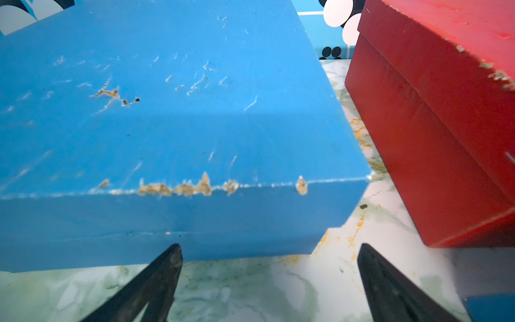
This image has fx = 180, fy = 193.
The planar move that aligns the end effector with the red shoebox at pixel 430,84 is 135 mm to the right and 67 mm up.
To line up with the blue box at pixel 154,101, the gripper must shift left.
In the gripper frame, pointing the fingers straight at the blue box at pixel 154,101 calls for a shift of 57 mm to the left and 68 mm up.
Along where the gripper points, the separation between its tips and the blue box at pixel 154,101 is 31 mm.
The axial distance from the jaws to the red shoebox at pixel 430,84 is 93 mm.
